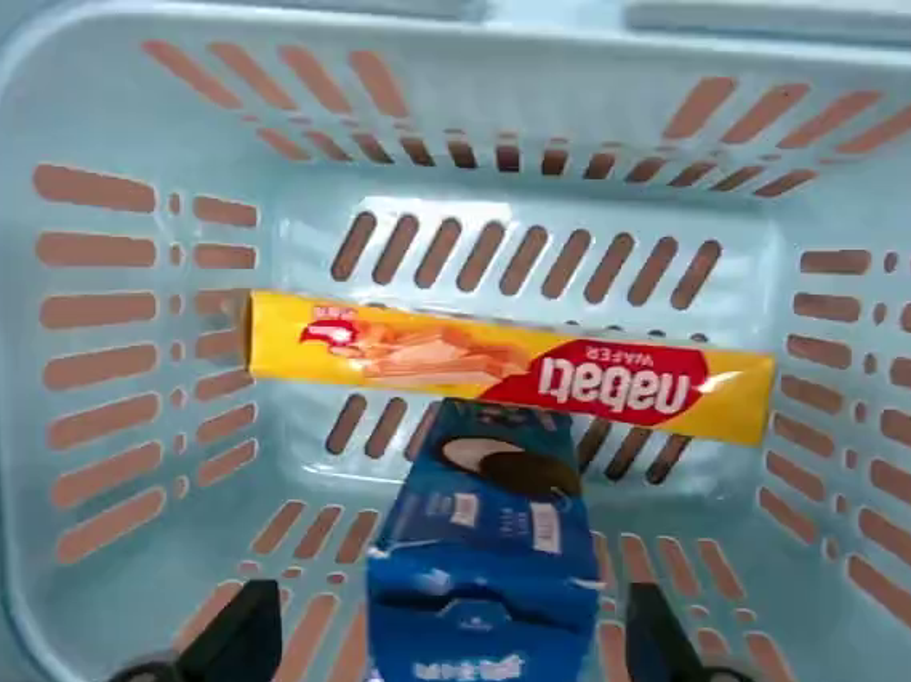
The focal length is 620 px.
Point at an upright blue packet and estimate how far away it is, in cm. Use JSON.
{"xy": [479, 601], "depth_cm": 16.1}
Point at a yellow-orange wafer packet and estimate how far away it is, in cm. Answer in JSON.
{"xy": [503, 361], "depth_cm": 22.4}
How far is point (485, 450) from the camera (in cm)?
23.3
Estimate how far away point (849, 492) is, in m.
0.242
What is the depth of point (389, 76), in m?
0.177
